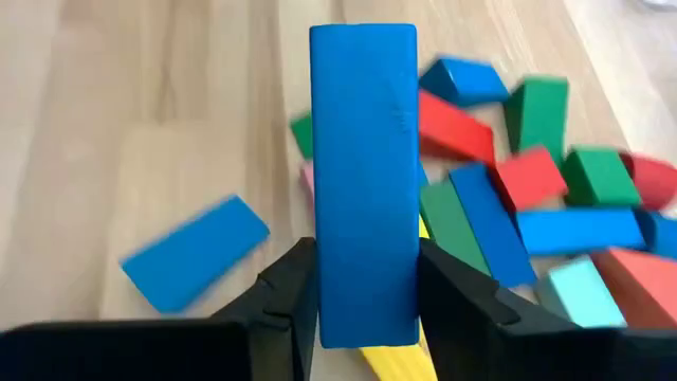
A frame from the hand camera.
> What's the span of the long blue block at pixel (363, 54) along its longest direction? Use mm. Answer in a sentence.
The overall length of the long blue block at pixel (363, 54) works out to 92 mm.
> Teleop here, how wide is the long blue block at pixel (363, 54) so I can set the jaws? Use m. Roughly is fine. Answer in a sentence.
The width across the long blue block at pixel (363, 54) works out to 0.03 m.
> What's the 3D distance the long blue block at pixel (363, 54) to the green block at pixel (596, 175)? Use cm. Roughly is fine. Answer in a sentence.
A straight line from the long blue block at pixel (363, 54) to the green block at pixel (596, 175) would be 18 cm long.
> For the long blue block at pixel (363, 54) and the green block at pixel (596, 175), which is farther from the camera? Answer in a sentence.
Of the long blue block at pixel (363, 54) and the green block at pixel (596, 175), the one with the larger depth is the green block.
